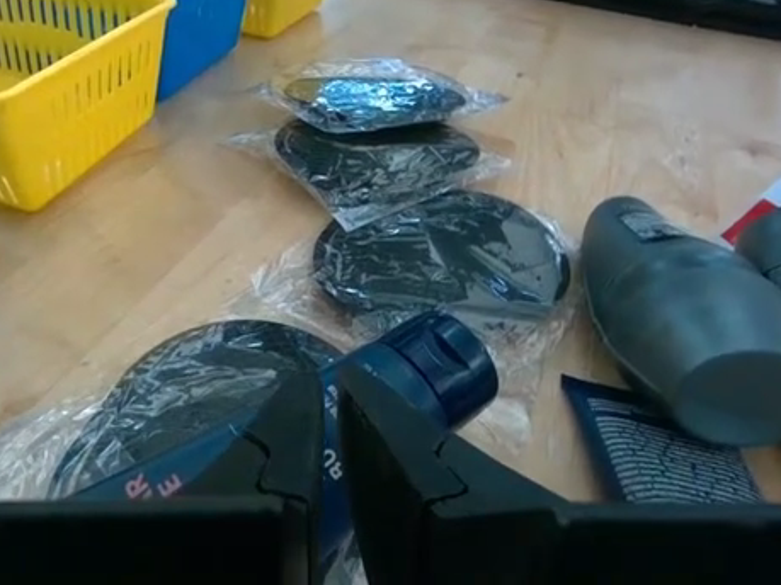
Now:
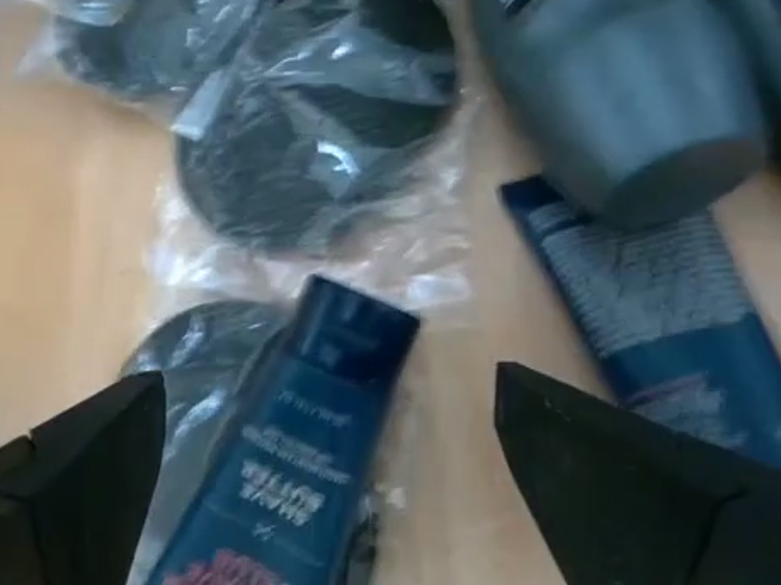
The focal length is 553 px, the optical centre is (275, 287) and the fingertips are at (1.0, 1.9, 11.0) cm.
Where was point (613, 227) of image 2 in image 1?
[664, 428]
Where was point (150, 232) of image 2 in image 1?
[266, 266]
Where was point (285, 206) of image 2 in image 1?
[390, 295]
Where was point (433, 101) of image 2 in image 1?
[539, 298]
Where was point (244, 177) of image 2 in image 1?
[365, 266]
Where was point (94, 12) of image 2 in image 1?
[325, 124]
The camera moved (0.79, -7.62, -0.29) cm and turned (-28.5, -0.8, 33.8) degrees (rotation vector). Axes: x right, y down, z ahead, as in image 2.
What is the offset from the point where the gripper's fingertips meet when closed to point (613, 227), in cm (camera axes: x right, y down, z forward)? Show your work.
In image 1: (664, 428)
Lens distortion: small
With the camera's turn undone = (664, 428) rotated by (28.5, 0.8, -33.8) degrees = (646, -113)
Disparity in y = -113 - 227 = -340 px
Pixels from centre = -113 - 287 = -400 px
Depth = (focal length × move down - pixels from centre × move ahead) / disparity = (553 × (-7.62) - (-400) × (-0.29)) / (-340) = (-4213.86 - 116) / (-340) = -4329.86 / (-340) = 12.7 cm
Right of the camera = (x - centre x) × depth / focal length = (613 - 275) × 12.7 / 553 = 7.8 cm
Down from the camera = (y - centre y) × depth / focal length = (227 - 287) × 12.7 / 553 = -1.4 cm
From the fingertips = (right, down, depth) - fingertips = (7.8, -1.4, 12.7) - (1.0, 1.9, 11.0) = (6.8, -3.3, 1.7) cm
Between the fingers? no
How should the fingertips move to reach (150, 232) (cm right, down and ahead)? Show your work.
In image 1: (266, 266)
Lens distortion: small
With the camera's turn undone = (266, 266) rotated by (28.5, 0.8, -33.8) degrees = (172, -14)
Disparity in y = -14 - 232 = -246 px
Pixels from centre = -14 - 287 = -301 px
Depth = (focal length × move down - pixels from centre × move ahead) / disparity = (553 × (-7.62) - (-301) × (-0.29)) / (-246) = (-4213.86 - 87.29) / (-246) = -4301.15 / (-246) = 17.5 cm
Right of the camera = (x - centre x) × depth / focal length = (150 - 275) × 17.5 / 553 = -4.0 cm
Down from the camera = (y - centre y) × depth / focal length = (232 - 287) × 17.5 / 553 = -1.7 cm
From the fingertips = (right, down, depth) - fingertips = (-4.0, -1.7, 17.5) - (1.0, 1.9, 11.0) = (-5.0, -3.6, 6.5) cm
Between the fingers? no
